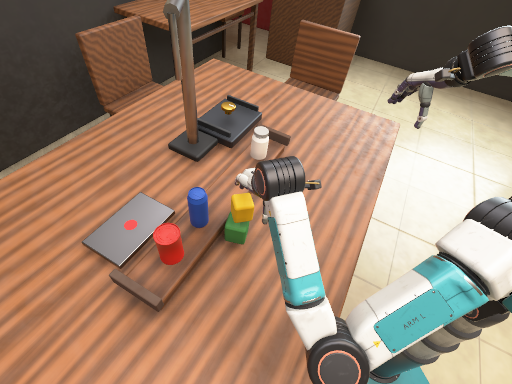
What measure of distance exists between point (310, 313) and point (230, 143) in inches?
29.66

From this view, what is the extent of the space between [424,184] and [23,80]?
9.789 feet

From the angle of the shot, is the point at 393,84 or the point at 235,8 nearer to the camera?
the point at 235,8

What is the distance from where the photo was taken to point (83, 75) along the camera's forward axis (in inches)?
82.72

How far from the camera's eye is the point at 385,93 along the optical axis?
10.596 feet

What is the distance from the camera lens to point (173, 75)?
2.98m

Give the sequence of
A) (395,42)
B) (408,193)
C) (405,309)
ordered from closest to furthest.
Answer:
(405,309), (408,193), (395,42)

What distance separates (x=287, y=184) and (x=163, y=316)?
1.509ft

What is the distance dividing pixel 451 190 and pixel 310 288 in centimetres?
231.9

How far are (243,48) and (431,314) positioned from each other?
3919 millimetres

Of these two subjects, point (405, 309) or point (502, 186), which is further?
point (502, 186)

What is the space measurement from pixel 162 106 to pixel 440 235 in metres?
1.95

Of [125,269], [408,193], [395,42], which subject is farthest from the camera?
[395,42]

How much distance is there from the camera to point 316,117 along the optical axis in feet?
4.26

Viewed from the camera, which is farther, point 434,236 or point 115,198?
point 434,236

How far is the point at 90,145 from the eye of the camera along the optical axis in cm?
101.9

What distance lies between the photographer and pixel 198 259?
0.74m

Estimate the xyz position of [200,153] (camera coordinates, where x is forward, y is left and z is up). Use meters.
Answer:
(1.008, 0.204, 0.142)

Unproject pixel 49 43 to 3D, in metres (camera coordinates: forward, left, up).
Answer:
(1.811, 1.364, 0.981)

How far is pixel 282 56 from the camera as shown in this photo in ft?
11.21

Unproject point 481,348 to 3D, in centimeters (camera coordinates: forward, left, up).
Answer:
(142.8, -117.5, -81.6)

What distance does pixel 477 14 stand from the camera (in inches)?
121.05

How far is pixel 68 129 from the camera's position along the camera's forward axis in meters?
2.18
